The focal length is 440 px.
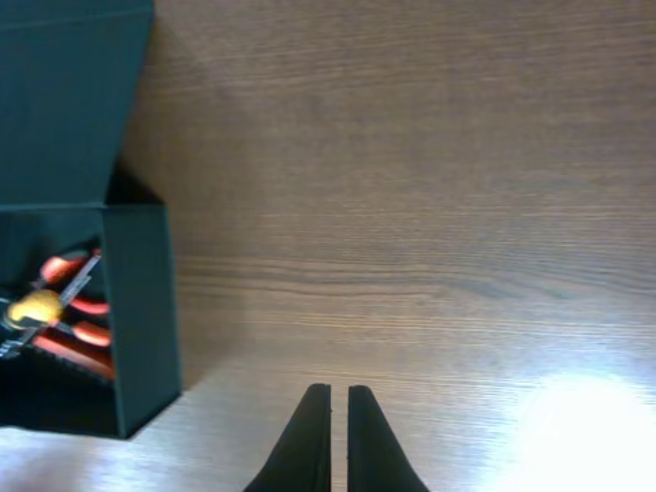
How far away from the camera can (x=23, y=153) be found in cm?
35.3

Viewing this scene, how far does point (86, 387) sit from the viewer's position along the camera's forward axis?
17.21 inches

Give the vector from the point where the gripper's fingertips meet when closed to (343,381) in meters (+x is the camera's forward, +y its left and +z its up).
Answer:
(0.293, -0.012, -0.084)

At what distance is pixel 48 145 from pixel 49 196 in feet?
0.16

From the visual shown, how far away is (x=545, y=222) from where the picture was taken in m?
0.34

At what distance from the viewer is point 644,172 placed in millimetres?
318

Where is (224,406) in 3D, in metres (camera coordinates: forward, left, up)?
(0.416, 0.096, -0.150)

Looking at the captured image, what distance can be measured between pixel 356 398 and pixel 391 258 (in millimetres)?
285

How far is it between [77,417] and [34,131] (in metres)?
0.24

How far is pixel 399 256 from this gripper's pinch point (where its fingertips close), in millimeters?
276

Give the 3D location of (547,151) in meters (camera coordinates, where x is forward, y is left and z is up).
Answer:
(0.330, -0.166, 0.072)

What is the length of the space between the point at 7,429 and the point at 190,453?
21.1 centimetres

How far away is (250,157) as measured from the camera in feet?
1.25

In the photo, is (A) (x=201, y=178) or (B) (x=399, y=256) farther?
(A) (x=201, y=178)

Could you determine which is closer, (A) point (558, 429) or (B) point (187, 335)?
(A) point (558, 429)

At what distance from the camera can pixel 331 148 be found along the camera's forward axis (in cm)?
36.4

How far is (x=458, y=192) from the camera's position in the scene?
1.140ft

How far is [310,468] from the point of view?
62mm

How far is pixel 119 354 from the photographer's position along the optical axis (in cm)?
34.3

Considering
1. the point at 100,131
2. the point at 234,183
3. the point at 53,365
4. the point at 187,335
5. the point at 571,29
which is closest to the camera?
the point at 571,29

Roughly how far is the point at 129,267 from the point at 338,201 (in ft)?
0.57

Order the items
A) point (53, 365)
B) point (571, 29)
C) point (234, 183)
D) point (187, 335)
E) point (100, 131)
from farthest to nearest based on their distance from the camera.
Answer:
point (53, 365)
point (187, 335)
point (234, 183)
point (100, 131)
point (571, 29)

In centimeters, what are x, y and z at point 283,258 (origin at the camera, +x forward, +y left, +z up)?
(38.5, 3.8, -1.1)

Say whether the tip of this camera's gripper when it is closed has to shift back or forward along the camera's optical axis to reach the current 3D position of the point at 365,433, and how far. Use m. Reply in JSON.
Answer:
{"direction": "back", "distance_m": 0.024}

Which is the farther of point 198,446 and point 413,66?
point 198,446

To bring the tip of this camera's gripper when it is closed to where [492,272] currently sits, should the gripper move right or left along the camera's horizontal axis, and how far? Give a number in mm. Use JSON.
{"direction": "right", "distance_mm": 129}

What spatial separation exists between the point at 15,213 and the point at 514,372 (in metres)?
0.48
